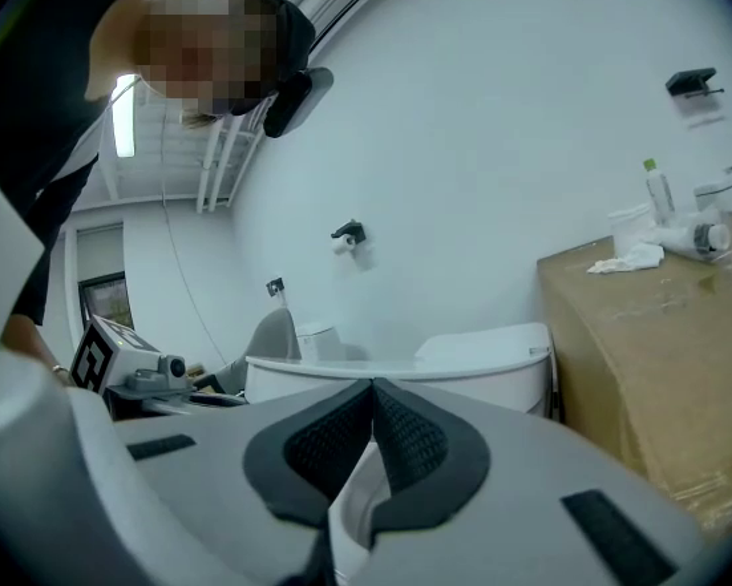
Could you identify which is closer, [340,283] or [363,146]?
[363,146]

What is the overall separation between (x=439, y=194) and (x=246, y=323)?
277.6cm

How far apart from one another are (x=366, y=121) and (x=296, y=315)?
62.90 inches

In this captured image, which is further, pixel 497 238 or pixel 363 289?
pixel 363 289

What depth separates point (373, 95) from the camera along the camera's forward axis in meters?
0.782

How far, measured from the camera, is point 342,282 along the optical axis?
1284mm

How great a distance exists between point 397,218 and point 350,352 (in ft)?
3.193

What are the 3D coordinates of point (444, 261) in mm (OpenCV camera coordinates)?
(340, -136, 821)

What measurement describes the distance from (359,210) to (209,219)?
262.7cm

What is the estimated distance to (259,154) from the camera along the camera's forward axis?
66.05 inches

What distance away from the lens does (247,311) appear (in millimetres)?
2570

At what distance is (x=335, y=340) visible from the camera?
119.0 centimetres

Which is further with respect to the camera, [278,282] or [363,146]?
[278,282]

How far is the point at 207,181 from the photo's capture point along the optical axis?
1871 millimetres

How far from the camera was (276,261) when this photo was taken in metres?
1.822

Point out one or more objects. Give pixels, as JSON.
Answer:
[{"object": "toilet", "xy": [399, 371]}]

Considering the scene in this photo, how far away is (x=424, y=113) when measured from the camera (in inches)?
26.47

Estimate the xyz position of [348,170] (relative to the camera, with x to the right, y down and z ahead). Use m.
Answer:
(-0.103, -0.699, 1.025)
